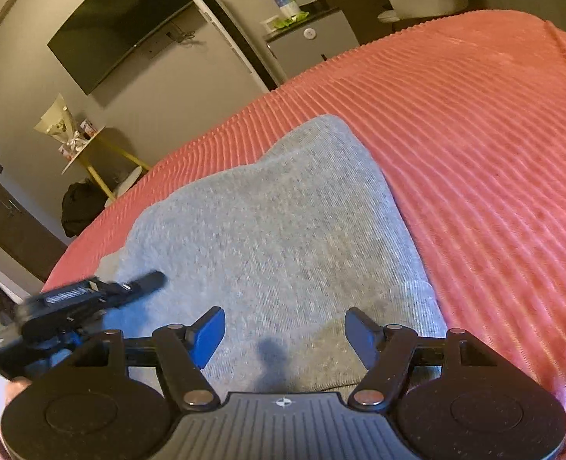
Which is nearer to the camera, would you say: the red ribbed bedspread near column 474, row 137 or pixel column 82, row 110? red ribbed bedspread near column 474, row 137
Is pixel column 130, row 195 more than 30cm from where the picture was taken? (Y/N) Y
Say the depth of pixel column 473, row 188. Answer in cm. 17.0
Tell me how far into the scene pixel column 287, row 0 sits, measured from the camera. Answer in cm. 123.3
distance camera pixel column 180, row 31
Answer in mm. 1425
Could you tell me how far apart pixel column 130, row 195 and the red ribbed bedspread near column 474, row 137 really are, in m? 0.667
